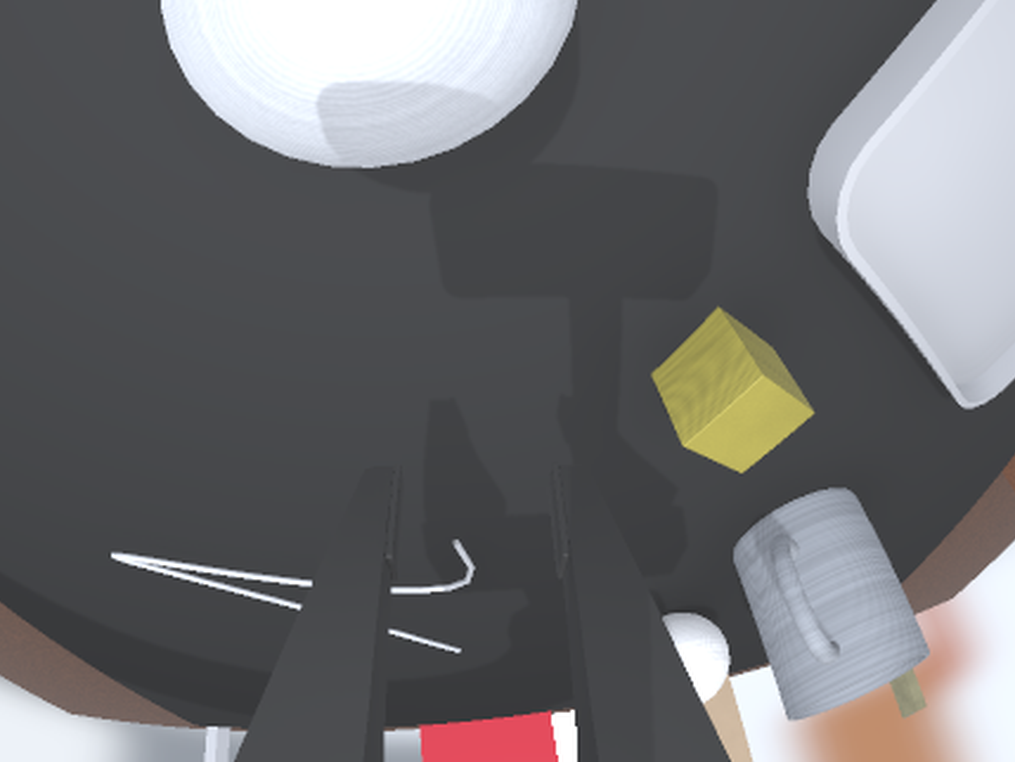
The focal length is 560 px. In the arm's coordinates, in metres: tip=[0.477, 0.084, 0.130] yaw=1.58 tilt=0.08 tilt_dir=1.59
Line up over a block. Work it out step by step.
Block: at (729, 394)
Going straight down, the gripper lands at: (459, 325)
Error right in the image ≈ 0.077 m
Error up in the image ≈ -0.006 m
Image right, in the arm's axes = (cos(yaw), sin(yaw)) = (cos(1.58), sin(1.58)) = (-0.009, 1.000)
Image up, in the arm's axes = (-sin(yaw), cos(yaw)) = (-1.000, -0.009)
Move = error right × image right + error up × image up = 0.077 × (-0.009, 1.000) + (-0.006) × (-1.000, -0.009) = (0.005, 0.077) m
Target = tip + move = (0.477, 0.084) + (0.005, 0.077) = (0.482, 0.161) m
Length of the move = √(0.005² + 0.077²) = 0.077 m
Already lined up (within 0.02 m)? 0.077 ≥ 0.02, so no
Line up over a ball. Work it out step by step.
Ball: at (701, 651)
Going straight down, the gripper lands at: (459, 325)
Error right in the image ≈ 0.139 m
Error up in the image ≈ -0.220 m
Image right, in the arm's axes = (cos(yaw), sin(yaw)) = (cos(1.58), sin(1.58)) = (-0.009, 1.000)
Image up, in the arm's axes = (-sin(yaw), cos(yaw)) = (-1.000, -0.009)
Move = error right × image right + error up × image up = 0.139 × (-0.009, 1.000) + (-0.220) × (-1.000, -0.009) = (0.219, 0.141) m
Target = tip + move = (0.477, 0.084) + (0.219, 0.141) = (0.696, 0.225) m
Length of the move = √(0.219² + 0.141²) = 0.260 m
Already lined up (within 0.02 m)? 0.260 ≥ 0.02, so no
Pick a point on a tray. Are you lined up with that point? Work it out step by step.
Tray: at (1001, 171)
Going straight down, the gripper lands at: (459, 325)
Error right in the image ≈ 0.192 m
Error up in the image ≈ 0.071 m
Image right, in the arm's axes = (cos(yaw), sin(yaw)) = (cos(1.58), sin(1.58)) = (-0.009, 1.000)
Image up, in the arm's axes = (-sin(yaw), cos(yaw)) = (-1.000, -0.009)
Move = error right × image right + error up × image up = 0.192 × (-0.009, 1.000) + 0.071 × (-1.000, -0.009) = (-0.073, 0.191) m
Target = tip + move = (0.477, 0.084) + (-0.073, 0.191) = (0.404, 0.275) m
Length of the move = √((-0.073)² + 0.191²) = 0.204 m
Lined up (within 0.02 m)? 0.204 ≥ 0.02, so no
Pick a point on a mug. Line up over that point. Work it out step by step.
Mug: at (838, 597)
Going straight down, the gripper lands at: (459, 325)
Error right in the image ≈ 0.173 m
Error up in the image ≈ -0.120 m
Image right, in the arm's axes = (cos(yaw), sin(yaw)) = (cos(1.58), sin(1.58)) = (-0.009, 1.000)
Image up, in the arm's axes = (-sin(yaw), cos(yaw)) = (-1.000, -0.009)
Move = error right × image right + error up × image up = 0.173 × (-0.009, 1.000) + (-0.120) × (-1.000, -0.009) = (0.118, 0.174) m
Target = tip + move = (0.477, 0.084) + (0.118, 0.174) = (0.595, 0.258) m
Length of the move = √(0.118² + 0.174²) = 0.210 m
Already lined up (within 0.02 m)? 0.210 ≥ 0.02, so no
